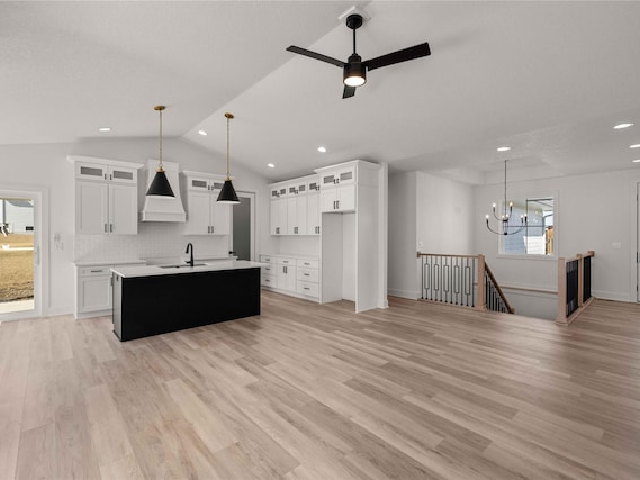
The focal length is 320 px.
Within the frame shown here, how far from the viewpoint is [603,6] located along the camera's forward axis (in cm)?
241

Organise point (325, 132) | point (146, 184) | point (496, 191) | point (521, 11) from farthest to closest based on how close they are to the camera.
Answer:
point (496, 191), point (146, 184), point (325, 132), point (521, 11)

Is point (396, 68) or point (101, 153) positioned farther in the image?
point (101, 153)

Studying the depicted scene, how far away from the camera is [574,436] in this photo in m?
2.13

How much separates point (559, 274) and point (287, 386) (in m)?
4.57

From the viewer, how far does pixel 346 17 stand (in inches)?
109

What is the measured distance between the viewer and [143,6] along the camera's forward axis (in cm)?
240

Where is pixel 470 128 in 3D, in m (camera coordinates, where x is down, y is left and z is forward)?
(-1.56, -2.12, 4.43)

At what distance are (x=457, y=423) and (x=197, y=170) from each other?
6.64 meters

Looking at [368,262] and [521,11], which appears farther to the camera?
[368,262]

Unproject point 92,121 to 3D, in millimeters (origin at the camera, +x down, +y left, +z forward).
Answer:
(-1741, 3349, 4759)

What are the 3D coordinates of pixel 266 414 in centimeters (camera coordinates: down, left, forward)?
(134, 41, 245)

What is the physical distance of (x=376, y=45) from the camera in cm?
313

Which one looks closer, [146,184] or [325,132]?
[325,132]

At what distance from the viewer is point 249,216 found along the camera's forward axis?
26.8 ft

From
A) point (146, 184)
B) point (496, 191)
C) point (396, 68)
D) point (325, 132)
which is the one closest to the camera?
point (396, 68)

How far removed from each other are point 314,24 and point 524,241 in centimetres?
757

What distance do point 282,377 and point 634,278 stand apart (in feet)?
24.6

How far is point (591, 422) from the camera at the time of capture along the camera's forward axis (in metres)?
2.29

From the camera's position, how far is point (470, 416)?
2389 mm

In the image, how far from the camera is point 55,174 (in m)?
5.52

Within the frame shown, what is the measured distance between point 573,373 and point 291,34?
4.28 m

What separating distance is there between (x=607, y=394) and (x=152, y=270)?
207 inches
